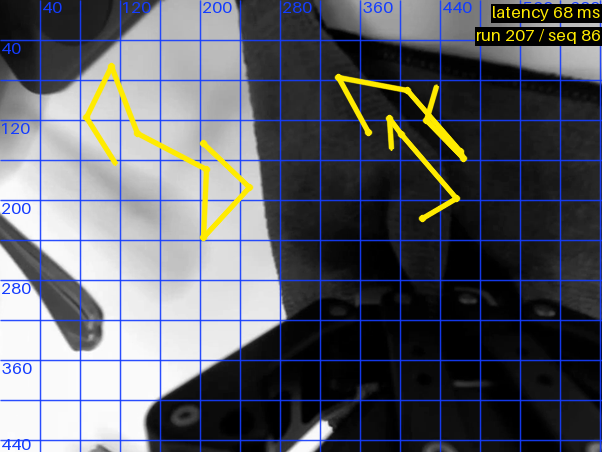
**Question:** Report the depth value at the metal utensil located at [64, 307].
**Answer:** 151 millimetres

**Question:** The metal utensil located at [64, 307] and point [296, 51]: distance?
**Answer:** 113 millimetres

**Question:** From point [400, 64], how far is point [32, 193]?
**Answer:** 169 millimetres

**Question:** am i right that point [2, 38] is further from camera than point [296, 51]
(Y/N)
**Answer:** Y

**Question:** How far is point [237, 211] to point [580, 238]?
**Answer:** 130 millimetres

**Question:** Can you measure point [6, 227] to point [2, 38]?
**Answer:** 85 millimetres

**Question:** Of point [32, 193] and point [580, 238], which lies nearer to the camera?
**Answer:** point [580, 238]

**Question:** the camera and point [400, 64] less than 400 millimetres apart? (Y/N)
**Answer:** Y

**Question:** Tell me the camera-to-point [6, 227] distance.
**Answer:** 159 millimetres

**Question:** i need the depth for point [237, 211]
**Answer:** 190 millimetres

